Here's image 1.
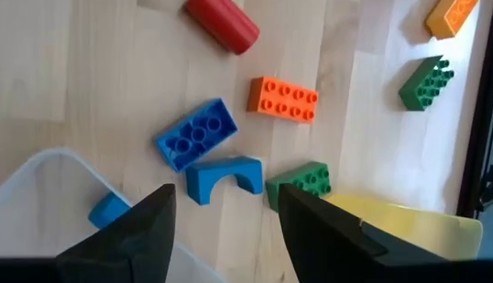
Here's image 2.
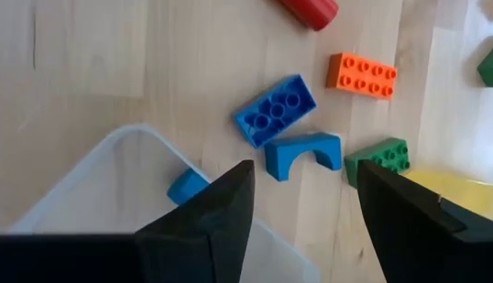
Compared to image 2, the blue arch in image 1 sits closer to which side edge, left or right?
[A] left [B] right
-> A
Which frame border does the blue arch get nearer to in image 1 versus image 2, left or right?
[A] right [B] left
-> B
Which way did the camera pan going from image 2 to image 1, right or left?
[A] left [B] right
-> B
